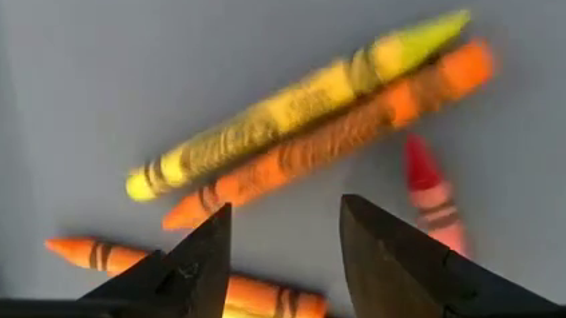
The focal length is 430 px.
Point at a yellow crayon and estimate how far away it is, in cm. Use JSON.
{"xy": [301, 104], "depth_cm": 10.2}
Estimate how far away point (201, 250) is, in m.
0.076
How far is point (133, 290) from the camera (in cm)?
6.2
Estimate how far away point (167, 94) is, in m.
0.115
